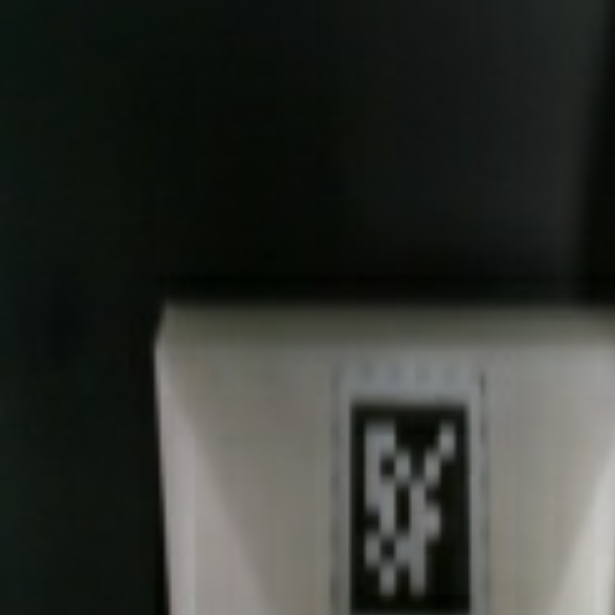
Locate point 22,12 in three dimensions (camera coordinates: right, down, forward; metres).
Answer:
(-0.045, -0.026, 0.133)

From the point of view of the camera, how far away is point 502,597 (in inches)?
5.14

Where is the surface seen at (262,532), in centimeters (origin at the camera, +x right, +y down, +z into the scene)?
(-0.7, 2.1, 13.4)

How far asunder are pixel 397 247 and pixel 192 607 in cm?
5.0

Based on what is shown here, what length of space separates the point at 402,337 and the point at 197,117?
40 mm

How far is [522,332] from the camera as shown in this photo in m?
0.133

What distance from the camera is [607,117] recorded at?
132mm

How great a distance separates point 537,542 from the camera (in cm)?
13.0

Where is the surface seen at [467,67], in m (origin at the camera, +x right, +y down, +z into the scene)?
(0.027, -0.023, 0.131)

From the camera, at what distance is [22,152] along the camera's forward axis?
13.8 centimetres

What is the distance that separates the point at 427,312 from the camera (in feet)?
0.449

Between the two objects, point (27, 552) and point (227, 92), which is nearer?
point (227, 92)

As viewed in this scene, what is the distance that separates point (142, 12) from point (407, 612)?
7.0 cm

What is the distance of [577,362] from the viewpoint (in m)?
0.130

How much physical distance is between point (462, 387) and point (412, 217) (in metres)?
0.020

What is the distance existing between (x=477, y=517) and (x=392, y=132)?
0.130ft

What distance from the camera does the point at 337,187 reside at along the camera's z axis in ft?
0.449

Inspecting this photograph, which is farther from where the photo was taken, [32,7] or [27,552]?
[27,552]

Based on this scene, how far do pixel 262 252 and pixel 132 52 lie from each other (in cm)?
2.8

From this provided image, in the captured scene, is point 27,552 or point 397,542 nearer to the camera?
point 397,542

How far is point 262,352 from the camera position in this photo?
13.1 centimetres
